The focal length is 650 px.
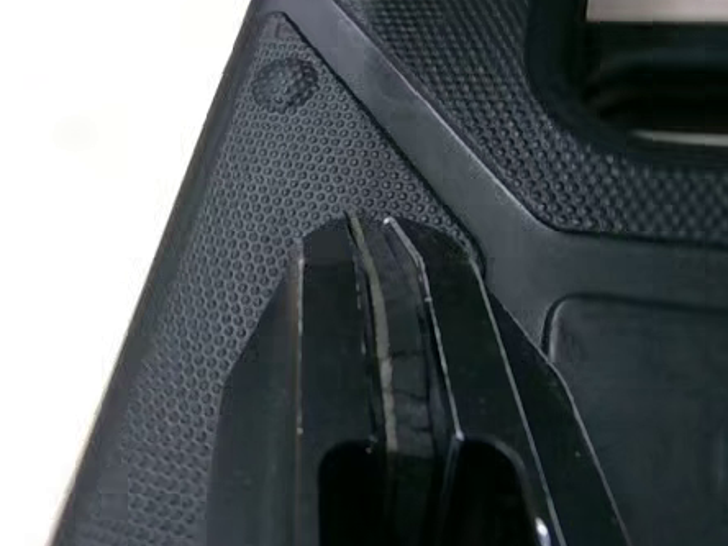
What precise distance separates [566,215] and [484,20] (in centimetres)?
4.3

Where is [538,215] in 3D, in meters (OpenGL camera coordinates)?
(0.027, 0.009, -0.100)

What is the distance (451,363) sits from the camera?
6.1 cm

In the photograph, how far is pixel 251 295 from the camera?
0.323 feet

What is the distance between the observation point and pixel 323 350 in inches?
2.38

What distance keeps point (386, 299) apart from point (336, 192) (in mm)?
44

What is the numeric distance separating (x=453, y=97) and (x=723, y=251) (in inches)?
1.95

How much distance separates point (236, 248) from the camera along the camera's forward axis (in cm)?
10.4

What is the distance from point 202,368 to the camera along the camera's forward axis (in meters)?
0.097

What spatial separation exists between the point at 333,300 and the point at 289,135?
0.055 metres

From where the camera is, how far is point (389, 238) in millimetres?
77

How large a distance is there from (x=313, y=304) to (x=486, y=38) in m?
0.075

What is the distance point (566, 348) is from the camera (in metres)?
0.095

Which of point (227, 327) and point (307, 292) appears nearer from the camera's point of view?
point (307, 292)

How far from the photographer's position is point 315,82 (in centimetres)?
11.6

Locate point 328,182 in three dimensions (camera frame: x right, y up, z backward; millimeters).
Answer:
(-6, 15, -108)

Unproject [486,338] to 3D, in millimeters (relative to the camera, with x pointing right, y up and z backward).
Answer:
(12, -6, -64)

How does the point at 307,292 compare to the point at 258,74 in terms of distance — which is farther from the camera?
the point at 258,74

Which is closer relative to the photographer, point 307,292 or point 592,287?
point 307,292

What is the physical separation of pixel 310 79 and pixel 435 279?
0.062 m

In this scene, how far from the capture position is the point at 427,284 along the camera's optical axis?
0.227 ft
